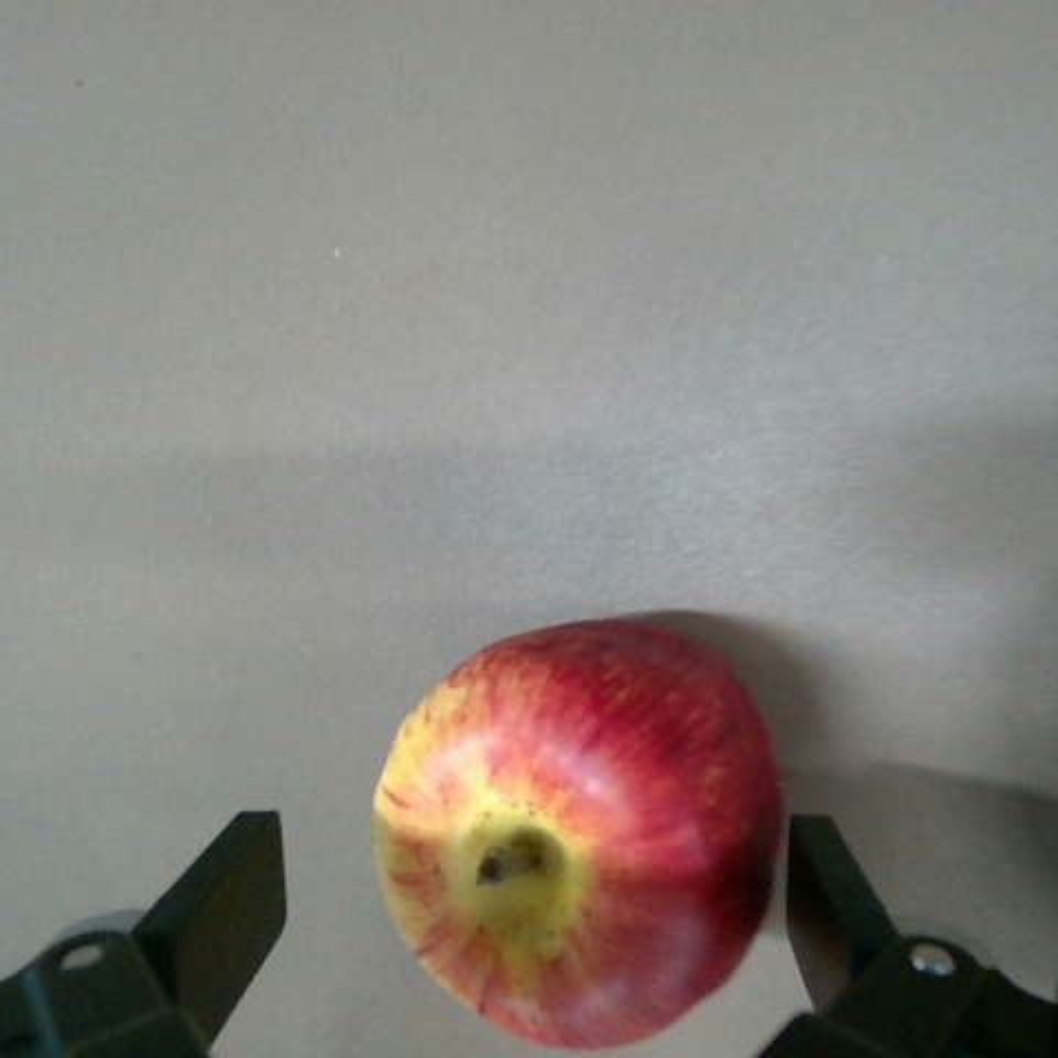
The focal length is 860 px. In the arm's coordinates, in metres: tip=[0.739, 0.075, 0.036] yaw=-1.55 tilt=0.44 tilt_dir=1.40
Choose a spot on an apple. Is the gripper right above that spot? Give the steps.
Apple: at (578, 832)
Going straight down, the gripper lands at: (535, 861)
Error right in the picture: about 0.022 m
Error up in the picture: about 0.019 m
Picture right, in the arm's axes = (cos(yaw), sin(yaw)) = (cos(-1.55), sin(-1.55)) = (0.021, -1.000)
Picture up, in the arm's axes = (-sin(yaw), cos(yaw)) = (1.000, 0.021)
Move = error right * picture right + error up * picture up = 0.022 * (0.021, -1.000) + 0.019 * (1.000, 0.021) = (0.019, -0.022) m
Goal = tip + move = (0.739, 0.075) + (0.019, -0.022) = (0.758, 0.053) m
Distance to move = sqrt(0.019^2 + (-0.022)^2) = 0.029 m
Lined up (within 0.02 m)? 0.029 >= 0.02, so no
